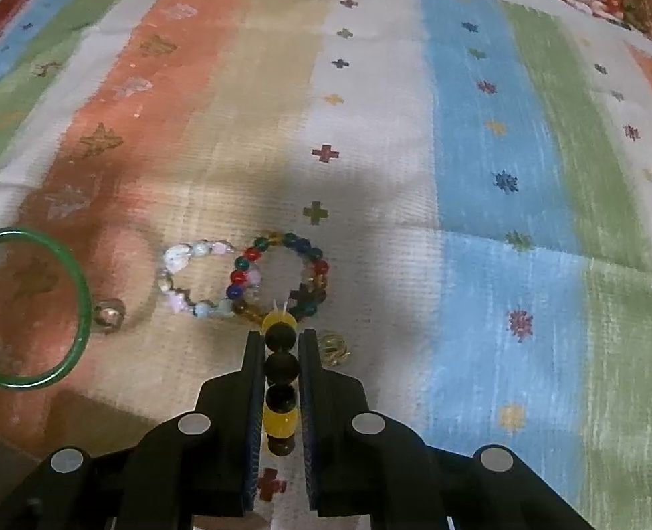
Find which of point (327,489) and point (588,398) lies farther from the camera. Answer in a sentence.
It would be point (588,398).
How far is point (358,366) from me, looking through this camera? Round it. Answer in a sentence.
That's 0.23 metres.
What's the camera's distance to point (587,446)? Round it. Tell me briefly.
0.21 metres, roughly.
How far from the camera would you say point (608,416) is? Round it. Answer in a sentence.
It's 0.22 metres away.
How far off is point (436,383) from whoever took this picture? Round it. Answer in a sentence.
It's about 0.23 metres away.
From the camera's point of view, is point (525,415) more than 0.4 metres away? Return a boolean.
False
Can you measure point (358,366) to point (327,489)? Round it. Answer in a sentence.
I get 0.16 metres.
